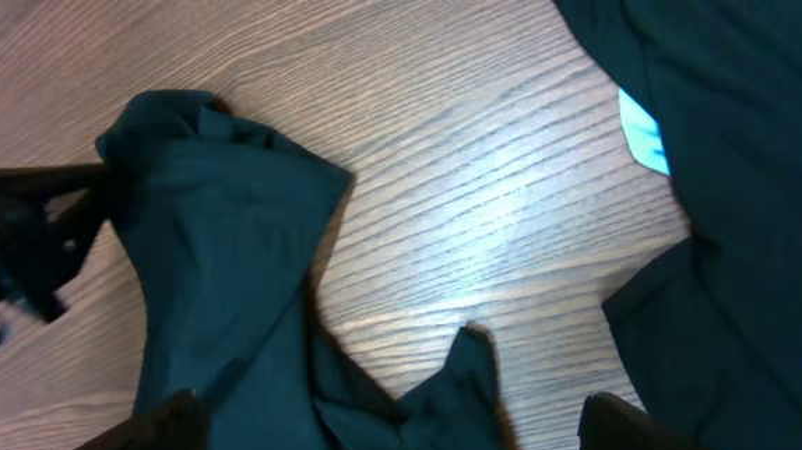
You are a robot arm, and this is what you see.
<question>What's the forward offset of the dark cloth near (727, 313) from the fingertips along the tool axis? [meters] Digits only.</question>
<answer>0.139</answer>
<question>Is the target, the dark cloth near (727, 313), left or right of where the fingers are?</question>
<answer>right</answer>
